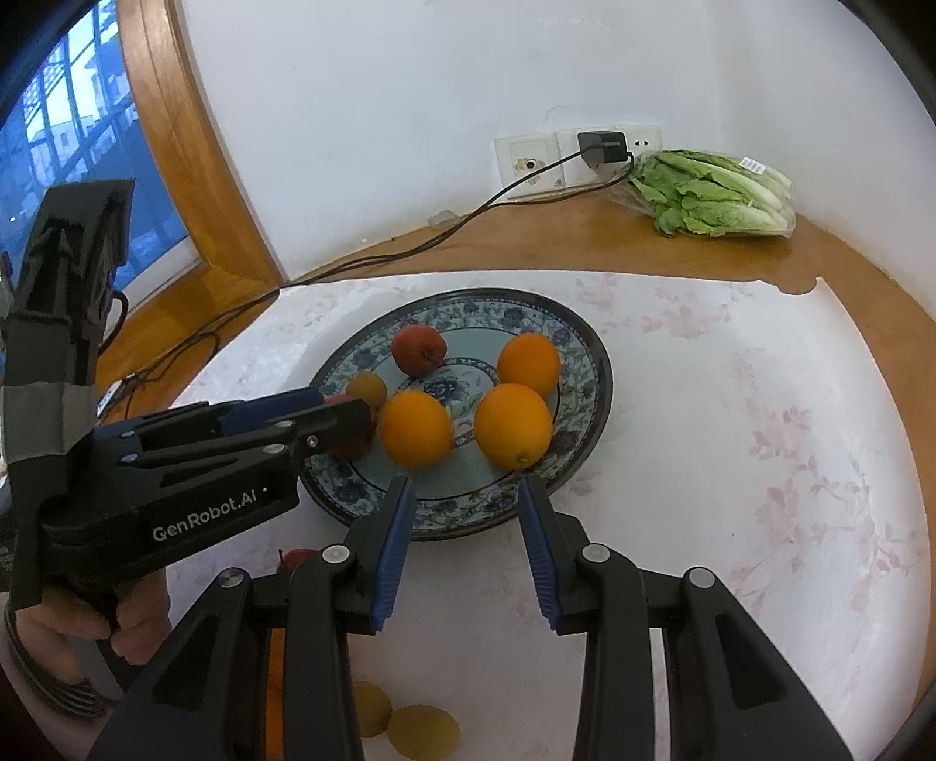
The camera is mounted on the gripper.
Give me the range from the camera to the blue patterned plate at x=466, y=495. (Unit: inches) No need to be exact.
approx. 6 in
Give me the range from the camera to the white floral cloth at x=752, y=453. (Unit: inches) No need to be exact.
approx. 5 in
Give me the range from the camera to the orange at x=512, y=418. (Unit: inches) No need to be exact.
approx. 6 in
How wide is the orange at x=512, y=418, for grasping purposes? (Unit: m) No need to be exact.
approx. 0.03 m
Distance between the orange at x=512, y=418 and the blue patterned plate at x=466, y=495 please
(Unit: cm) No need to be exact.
approx. 4 cm
